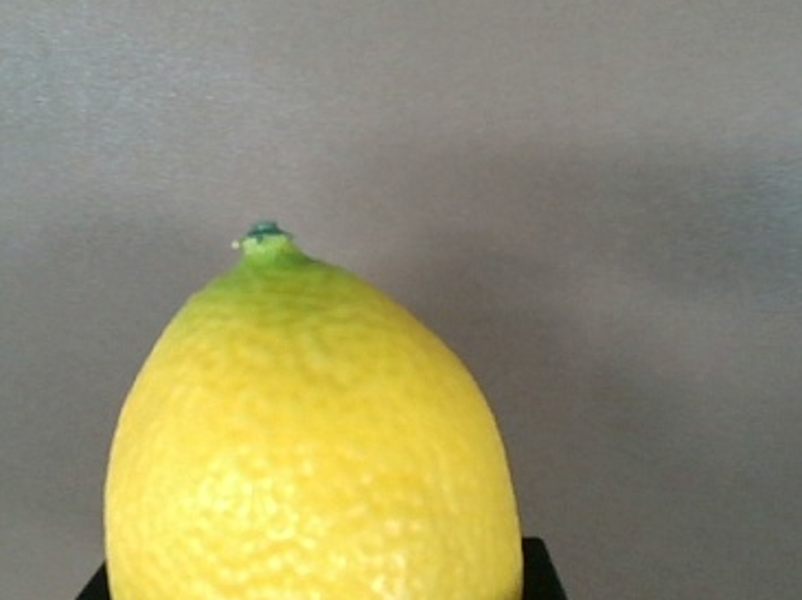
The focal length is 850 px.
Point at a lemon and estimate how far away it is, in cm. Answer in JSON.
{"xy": [316, 550], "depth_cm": 11.0}
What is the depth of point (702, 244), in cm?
20.0
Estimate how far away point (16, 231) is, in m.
0.205
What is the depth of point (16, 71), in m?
0.200
